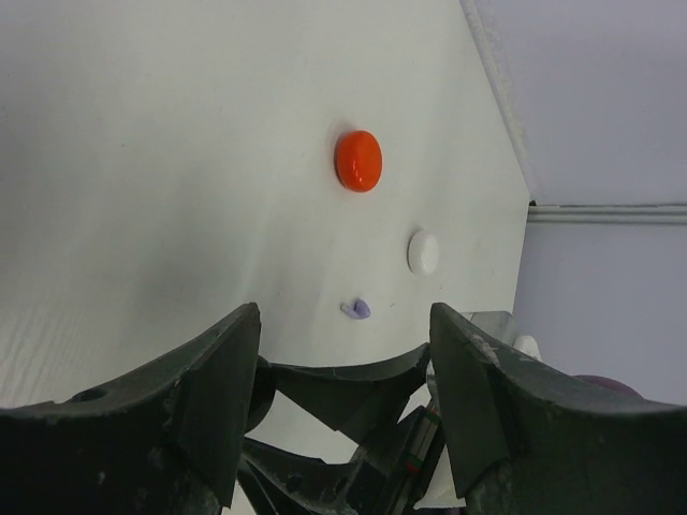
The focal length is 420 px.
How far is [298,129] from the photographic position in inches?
11.54

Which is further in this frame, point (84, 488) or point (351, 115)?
point (351, 115)

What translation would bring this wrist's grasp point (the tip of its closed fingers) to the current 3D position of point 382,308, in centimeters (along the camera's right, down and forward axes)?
(3.4, 3.1, 25.8)

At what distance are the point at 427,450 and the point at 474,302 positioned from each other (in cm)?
48.9

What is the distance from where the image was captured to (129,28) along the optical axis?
19.3cm

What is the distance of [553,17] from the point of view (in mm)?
513

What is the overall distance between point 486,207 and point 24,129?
610 millimetres

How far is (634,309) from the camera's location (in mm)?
800

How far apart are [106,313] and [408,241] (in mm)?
308

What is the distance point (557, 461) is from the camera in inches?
2.40

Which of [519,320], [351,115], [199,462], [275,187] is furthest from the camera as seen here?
[519,320]

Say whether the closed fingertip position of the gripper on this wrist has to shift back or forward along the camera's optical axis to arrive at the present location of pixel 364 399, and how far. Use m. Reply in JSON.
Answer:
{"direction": "forward", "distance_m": 0.085}

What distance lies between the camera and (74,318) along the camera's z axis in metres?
0.182

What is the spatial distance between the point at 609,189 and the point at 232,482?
0.921 meters

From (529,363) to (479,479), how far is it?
0.029 m

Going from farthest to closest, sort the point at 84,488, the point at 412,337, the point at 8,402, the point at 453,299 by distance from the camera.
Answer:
1. the point at 453,299
2. the point at 412,337
3. the point at 8,402
4. the point at 84,488

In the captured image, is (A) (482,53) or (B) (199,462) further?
(A) (482,53)

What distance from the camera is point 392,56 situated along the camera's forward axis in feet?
1.286

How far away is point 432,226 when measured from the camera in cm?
49.1

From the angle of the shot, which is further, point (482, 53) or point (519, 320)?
point (519, 320)

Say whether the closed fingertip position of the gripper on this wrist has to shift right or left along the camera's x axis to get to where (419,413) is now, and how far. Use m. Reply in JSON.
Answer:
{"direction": "right", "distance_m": 0.034}

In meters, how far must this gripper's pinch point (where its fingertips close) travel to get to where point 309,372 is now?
0.112

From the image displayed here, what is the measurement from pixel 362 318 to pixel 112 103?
0.802 feet

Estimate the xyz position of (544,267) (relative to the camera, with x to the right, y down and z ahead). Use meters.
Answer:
(0.427, 0.024, 0.914)

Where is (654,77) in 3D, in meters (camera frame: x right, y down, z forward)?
(0.410, -0.241, 0.557)

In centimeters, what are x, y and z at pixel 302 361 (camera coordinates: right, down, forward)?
(-3.6, 7.8, 31.2)

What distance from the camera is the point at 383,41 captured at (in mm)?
378
